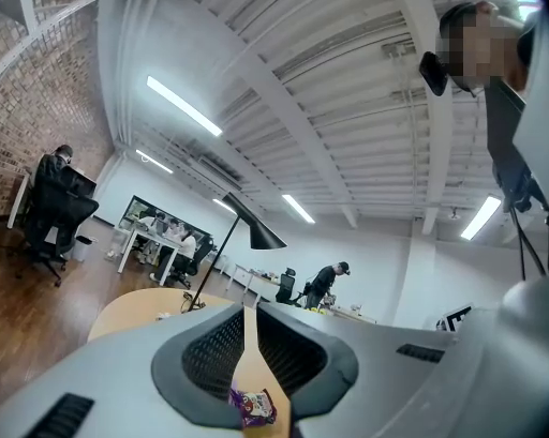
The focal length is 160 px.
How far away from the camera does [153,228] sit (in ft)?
7.665

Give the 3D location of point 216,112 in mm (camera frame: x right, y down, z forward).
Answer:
(-994, -1906, 2474)

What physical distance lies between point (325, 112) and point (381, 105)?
705mm

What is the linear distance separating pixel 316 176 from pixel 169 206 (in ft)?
15.928

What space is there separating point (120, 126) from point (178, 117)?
2.231 meters

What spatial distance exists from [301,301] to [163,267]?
349.9cm

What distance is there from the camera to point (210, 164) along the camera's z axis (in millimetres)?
4020

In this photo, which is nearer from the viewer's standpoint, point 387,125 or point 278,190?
point 387,125

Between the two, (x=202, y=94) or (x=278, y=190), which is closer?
(x=202, y=94)

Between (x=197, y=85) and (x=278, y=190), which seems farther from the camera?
(x=278, y=190)

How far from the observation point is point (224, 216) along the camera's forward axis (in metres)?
6.132

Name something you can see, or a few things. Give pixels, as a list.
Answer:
- small purple snack wrapper [253,406]

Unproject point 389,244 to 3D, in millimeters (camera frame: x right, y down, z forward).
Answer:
(2786, 604, 3544)

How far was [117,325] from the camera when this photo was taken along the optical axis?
259mm

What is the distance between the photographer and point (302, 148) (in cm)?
223.1

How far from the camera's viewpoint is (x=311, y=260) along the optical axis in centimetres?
463.3

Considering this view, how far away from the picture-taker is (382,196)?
311.4 centimetres

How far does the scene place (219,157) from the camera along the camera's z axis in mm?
3958
